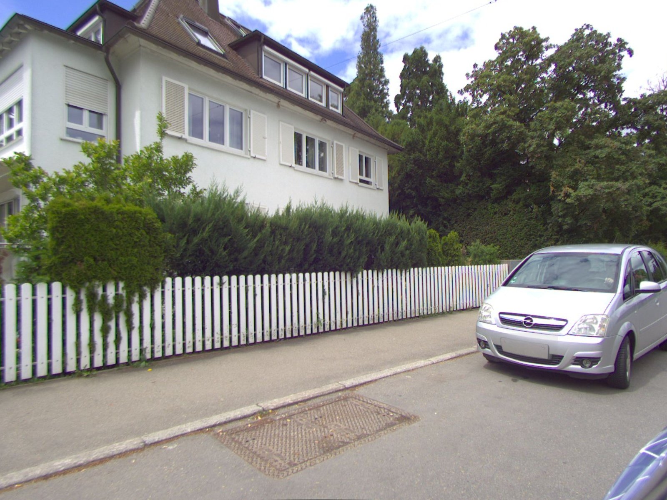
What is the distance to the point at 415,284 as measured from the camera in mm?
8946

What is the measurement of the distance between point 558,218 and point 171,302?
16.6 meters

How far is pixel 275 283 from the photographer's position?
6628 mm

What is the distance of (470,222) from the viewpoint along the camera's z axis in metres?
20.2

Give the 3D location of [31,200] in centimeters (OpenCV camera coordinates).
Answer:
(-435, -69, 584)

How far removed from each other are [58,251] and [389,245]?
18.4 ft

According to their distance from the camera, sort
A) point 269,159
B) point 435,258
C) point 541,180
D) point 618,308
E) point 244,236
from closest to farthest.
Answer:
1. point 618,308
2. point 244,236
3. point 435,258
4. point 269,159
5. point 541,180

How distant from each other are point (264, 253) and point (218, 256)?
80 cm

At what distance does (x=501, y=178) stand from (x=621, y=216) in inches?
208

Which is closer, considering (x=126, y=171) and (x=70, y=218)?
(x=70, y=218)

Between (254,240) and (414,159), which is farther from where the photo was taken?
(414,159)

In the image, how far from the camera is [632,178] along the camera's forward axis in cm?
1534

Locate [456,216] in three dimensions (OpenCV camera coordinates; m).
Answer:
(6.14, -1.59, 20.89)

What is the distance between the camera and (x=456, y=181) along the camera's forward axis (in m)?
20.5

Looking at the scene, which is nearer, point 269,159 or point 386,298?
point 386,298

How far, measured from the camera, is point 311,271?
289 inches

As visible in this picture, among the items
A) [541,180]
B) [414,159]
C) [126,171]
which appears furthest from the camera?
[414,159]

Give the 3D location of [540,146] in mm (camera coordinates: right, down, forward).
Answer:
(8199, -3942, 16585)

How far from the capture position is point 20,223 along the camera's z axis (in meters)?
6.02

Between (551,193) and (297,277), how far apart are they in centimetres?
1475

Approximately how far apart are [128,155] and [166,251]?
3.34 metres

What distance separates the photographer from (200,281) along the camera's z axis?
5796 millimetres

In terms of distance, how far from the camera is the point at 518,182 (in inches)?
798
